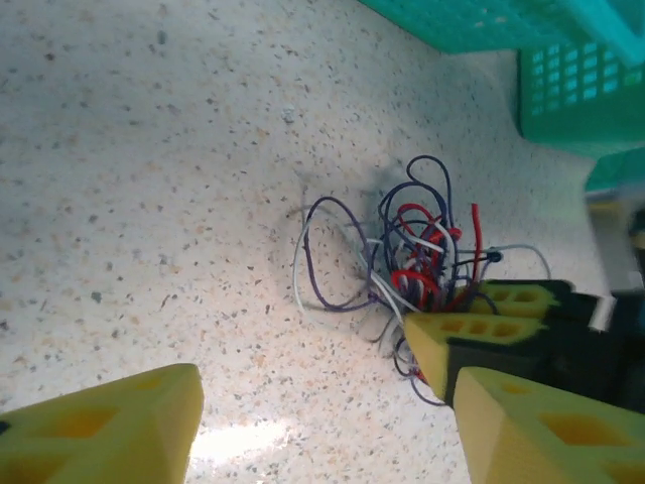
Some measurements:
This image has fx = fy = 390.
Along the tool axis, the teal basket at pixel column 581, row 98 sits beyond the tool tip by 22.9 cm.
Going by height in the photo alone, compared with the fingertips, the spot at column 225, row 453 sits lower.
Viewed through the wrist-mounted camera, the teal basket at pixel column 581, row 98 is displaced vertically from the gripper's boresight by 3.8 cm up.
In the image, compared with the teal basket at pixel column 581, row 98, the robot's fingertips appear lower.
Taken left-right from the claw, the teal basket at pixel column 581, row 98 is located 17.9 cm right.
